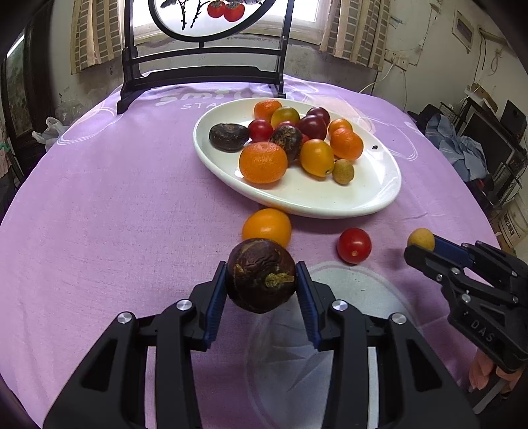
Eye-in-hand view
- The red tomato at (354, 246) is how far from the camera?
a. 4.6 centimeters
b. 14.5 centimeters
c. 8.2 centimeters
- b.
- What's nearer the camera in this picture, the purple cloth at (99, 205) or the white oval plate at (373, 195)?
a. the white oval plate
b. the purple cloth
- b.
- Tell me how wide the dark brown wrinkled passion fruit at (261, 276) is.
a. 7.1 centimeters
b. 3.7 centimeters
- b.
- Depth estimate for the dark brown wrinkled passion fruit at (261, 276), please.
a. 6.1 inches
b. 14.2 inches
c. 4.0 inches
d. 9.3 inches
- c.
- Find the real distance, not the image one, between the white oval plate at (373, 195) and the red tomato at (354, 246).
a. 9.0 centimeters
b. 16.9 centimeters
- a.
